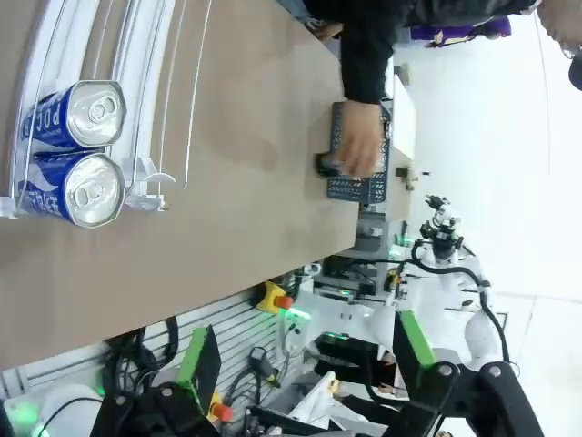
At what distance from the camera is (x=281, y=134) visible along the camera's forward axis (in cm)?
66.6

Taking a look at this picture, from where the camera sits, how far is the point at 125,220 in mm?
366

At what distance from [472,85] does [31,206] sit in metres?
5.303

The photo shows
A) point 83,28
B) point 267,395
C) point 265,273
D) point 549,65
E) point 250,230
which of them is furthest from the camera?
point 549,65

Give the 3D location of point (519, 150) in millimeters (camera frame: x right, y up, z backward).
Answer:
(3151, 1199, -3827)

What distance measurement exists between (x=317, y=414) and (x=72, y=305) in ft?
3.645

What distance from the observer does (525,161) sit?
3.795 meters

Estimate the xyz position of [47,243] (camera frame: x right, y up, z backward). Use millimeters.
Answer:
(-261, -9, -274)

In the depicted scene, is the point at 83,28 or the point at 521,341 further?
the point at 521,341

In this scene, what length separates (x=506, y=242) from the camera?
3.917 metres

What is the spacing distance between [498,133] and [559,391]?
3855 mm

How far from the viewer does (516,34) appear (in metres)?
3.681

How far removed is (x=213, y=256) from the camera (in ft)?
1.731

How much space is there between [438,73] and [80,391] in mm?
5434

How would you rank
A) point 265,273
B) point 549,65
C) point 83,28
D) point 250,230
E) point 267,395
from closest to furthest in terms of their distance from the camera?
1. point 83,28
2. point 250,230
3. point 265,273
4. point 267,395
5. point 549,65

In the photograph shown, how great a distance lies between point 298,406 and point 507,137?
4.600 meters

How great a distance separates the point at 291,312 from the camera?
1.047 m

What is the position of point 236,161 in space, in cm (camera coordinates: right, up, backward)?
(-10.4, 12.6, -54.9)

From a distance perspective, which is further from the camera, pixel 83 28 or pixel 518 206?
pixel 518 206

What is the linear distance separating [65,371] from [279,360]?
0.759m

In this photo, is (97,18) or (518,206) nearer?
(97,18)

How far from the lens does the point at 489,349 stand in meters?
0.867

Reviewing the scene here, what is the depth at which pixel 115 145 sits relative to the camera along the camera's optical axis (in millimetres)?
328
